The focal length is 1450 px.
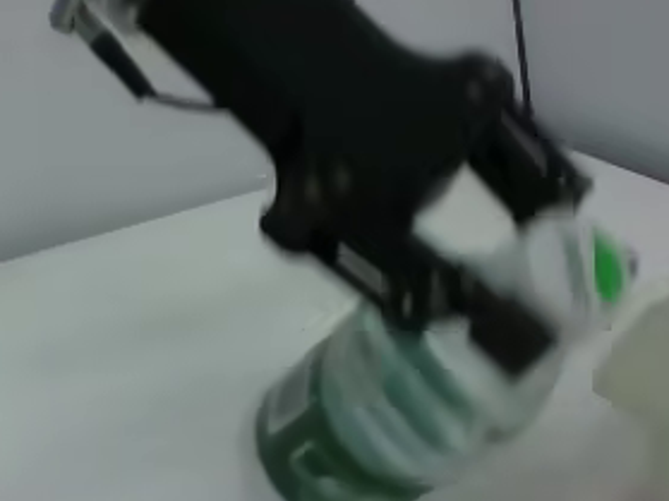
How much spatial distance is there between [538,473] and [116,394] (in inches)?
8.42

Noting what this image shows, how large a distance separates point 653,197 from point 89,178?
0.33 m

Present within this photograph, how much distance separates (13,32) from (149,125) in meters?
0.10

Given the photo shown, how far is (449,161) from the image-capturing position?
371 mm

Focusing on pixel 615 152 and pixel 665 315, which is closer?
pixel 665 315

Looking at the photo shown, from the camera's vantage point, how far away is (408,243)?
1.213ft

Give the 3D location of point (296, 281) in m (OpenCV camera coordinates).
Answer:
(-0.020, 0.016, 0.757)

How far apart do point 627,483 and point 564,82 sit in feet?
1.46

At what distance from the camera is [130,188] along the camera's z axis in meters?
0.89

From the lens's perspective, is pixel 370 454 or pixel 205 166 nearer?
pixel 370 454

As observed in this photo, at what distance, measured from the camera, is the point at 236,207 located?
2.918ft

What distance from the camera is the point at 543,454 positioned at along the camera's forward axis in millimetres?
544

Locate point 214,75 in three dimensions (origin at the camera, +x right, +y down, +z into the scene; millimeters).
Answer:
(-31, -46, 381)

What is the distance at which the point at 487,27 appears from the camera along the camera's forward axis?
94.3 centimetres

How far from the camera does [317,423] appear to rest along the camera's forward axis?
450 mm

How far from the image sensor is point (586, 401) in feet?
1.90

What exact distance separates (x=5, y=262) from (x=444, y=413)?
50.7 centimetres

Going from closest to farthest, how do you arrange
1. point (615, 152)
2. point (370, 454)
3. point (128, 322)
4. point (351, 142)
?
point (351, 142)
point (370, 454)
point (128, 322)
point (615, 152)

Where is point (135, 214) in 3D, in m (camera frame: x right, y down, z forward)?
(-0.124, -0.023, 0.903)

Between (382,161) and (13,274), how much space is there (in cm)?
51.3

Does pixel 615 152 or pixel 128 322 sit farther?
pixel 615 152

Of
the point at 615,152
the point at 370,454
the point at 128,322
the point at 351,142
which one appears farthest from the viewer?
the point at 615,152

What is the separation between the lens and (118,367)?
2.238 ft
